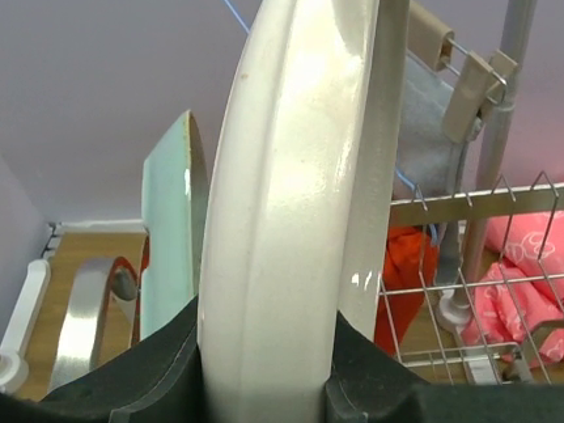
Depth-wise, the surface at (79, 225) exceeds the surface at (166, 301) by 68 cm.
Relative to the camera, the surface at (287, 278) sits at a depth of 8 cm.
Of the surface at (115, 286) and the surface at (232, 212), the one nearer the lens is the surface at (232, 212).
